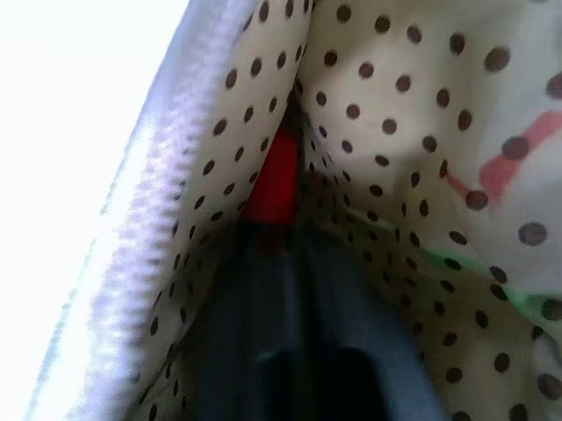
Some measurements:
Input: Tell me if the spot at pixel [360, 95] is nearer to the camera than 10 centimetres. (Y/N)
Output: Y.
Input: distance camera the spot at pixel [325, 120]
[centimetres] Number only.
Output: 7.8
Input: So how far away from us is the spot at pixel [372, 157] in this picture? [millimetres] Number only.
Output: 75
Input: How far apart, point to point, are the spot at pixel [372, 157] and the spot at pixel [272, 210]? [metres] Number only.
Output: 0.027
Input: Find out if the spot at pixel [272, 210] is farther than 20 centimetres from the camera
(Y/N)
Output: N.
